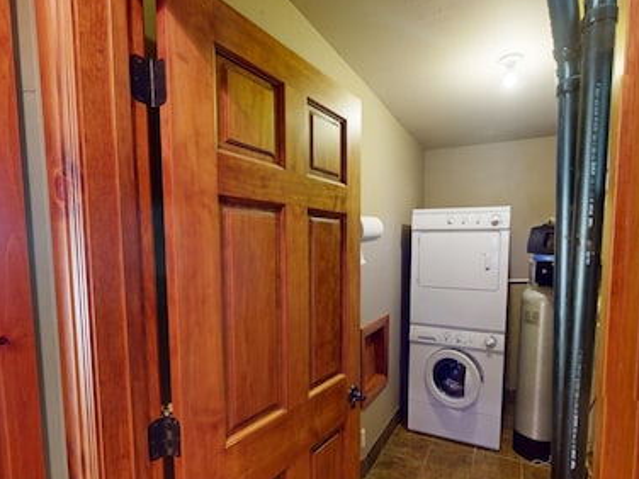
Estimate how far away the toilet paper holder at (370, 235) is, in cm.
218.4
